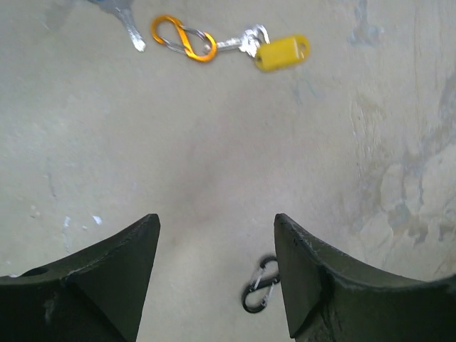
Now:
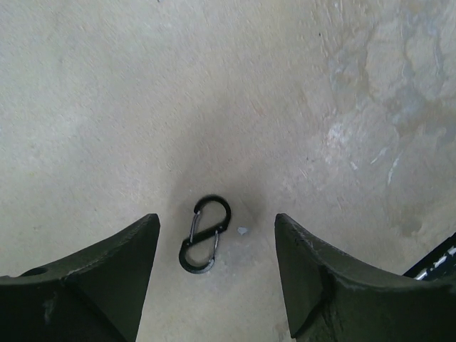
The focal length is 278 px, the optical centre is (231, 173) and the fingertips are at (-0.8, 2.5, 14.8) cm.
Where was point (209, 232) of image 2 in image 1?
[267, 283]
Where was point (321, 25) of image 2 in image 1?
[359, 158]
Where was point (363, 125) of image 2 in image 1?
[374, 223]
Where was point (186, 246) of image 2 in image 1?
[248, 292]
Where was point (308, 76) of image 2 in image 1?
[347, 188]
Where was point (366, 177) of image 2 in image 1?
[371, 258]
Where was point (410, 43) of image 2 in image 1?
[405, 179]
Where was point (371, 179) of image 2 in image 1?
[374, 259]
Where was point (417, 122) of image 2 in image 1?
[405, 227]
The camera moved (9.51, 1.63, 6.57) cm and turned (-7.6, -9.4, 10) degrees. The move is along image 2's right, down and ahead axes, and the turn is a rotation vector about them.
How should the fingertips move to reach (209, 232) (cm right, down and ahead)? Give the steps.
Match in image 1: (267, 283)
Lens distortion: small
With the camera's turn undone = (267, 283) rotated by (7.6, 9.4, -10) degrees = (328, 234)
Parallax in x = 328 - 209 = 119 px
Pixels from centre = 328 - 231 = 97 px
Depth = (focal length × move right - pixels from centre × move ahead) / parallax = (278 × 9.51 - 97 × 6.57) / 119 = (2643.78 - 637.29) / 119 = 2006.49 / 119 = 16.9 cm
Right of the camera = (x - centre x) × depth / focal length = (209 - 231) × 16.9 / 278 = -1.3 cm
Down from the camera = (y - centre y) × depth / focal length = (232 - 173) × 16.9 / 278 = 3.6 cm
From the fingertips = (right, down, depth) - fingertips = (-1.3, 3.6, 16.9) - (-0.8, 2.5, 14.8) = (-0.5, 1.1, 2.1) cm
Between the fingers? no
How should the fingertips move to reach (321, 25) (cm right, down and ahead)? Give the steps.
Match in image 1: (359, 158)
Lens distortion: small
With the camera's turn undone = (359, 158) rotated by (7.6, 9.4, -10) degrees = (414, 88)
Parallax in x = 414 - 321 = 93 px
Pixels from centre = 414 - 231 = 183 px
Depth = (focal length × move right - pixels from centre × move ahead) / parallax = (278 × 9.51 - 183 × 6.57) / 93 = (2643.78 - 1202.31) / 93 = 1441.47 / 93 = 15.5 cm
Right of the camera ≈ 5.1 cm
Down from the camera ≈ -8.4 cm
From the fingertips = (right, down, depth) - fingertips = (5.1, -8.4, 15.5) - (-0.8, 2.5, 14.8) = (5.9, -10.9, 0.7) cm
Between the fingers? no
